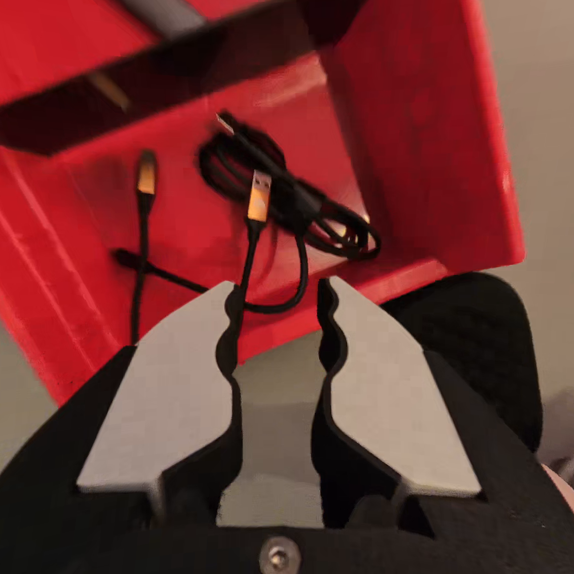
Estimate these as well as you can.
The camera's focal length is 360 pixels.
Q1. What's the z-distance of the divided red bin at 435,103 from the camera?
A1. Looks like 0.17 metres.

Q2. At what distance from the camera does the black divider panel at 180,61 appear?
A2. About 0.17 metres from the camera.

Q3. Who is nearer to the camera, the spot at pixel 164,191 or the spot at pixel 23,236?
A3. Pretty sure it's the spot at pixel 23,236.

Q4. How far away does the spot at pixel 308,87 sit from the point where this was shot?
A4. That's 0.23 metres.

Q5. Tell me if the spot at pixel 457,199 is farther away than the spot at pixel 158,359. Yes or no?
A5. Yes

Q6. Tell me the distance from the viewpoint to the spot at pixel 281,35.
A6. Somewhere near 0.18 metres.

